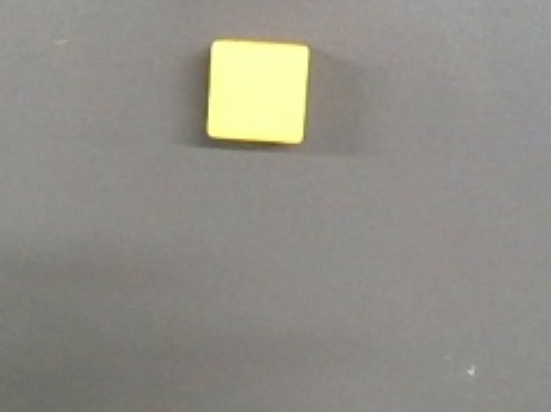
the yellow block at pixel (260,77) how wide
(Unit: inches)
2.0 inches
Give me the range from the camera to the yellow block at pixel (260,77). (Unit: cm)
47.0 centimetres
